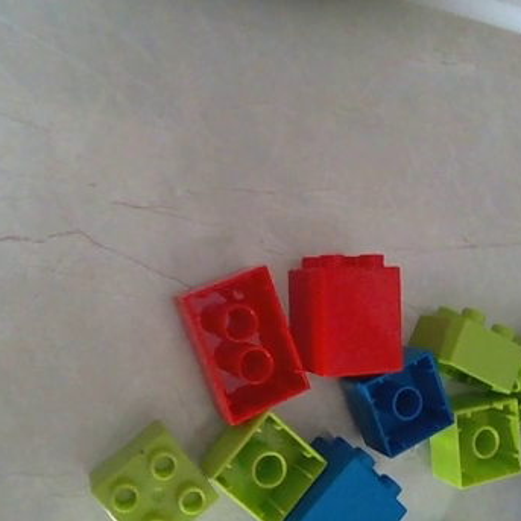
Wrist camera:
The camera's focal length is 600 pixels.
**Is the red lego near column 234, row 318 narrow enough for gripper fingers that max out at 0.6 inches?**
No.

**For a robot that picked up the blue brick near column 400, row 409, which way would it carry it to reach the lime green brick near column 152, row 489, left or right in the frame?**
Left.

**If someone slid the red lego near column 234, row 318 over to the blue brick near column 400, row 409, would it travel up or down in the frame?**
Down.

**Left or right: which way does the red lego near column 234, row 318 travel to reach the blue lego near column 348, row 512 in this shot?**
Right.

